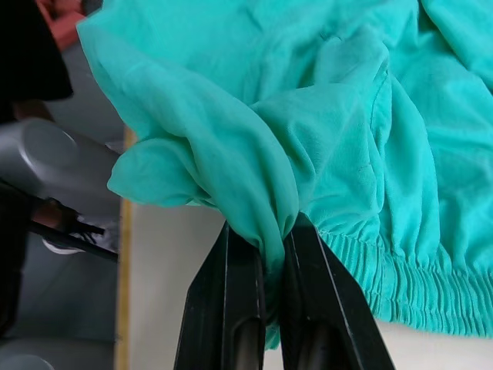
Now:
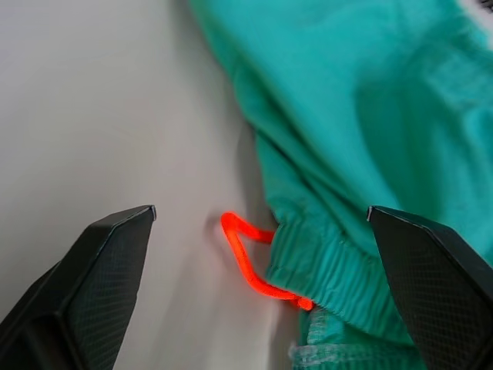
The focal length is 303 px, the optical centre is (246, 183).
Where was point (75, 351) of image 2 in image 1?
on the gripper
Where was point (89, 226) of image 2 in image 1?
on the gripper
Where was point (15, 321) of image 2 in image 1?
on the gripper
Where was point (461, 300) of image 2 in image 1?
on the gripper
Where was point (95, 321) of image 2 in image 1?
on the gripper
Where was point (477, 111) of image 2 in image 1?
out of view
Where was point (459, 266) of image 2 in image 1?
on the gripper
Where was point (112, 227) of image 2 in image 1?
on the gripper
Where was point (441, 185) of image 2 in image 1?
out of view
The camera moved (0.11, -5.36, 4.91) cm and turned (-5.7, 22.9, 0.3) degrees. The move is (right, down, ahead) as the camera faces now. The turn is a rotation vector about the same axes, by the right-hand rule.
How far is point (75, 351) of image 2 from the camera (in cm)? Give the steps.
Same point in image 1: it moves with the camera, so can't triangulate
Depth by eye ≈ 5.7 cm
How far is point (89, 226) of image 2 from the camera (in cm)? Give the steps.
Same point in image 1: it moves with the camera, so can't triangulate
Depth by eye ≈ 7.5 cm
